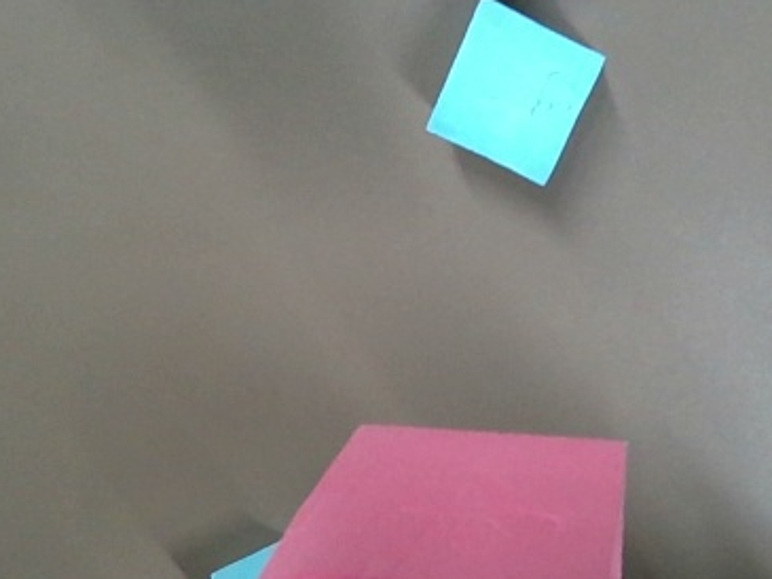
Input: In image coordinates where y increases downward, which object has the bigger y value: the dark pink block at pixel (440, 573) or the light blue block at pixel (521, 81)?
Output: the dark pink block
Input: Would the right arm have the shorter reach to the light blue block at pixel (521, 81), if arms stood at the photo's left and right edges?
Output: yes
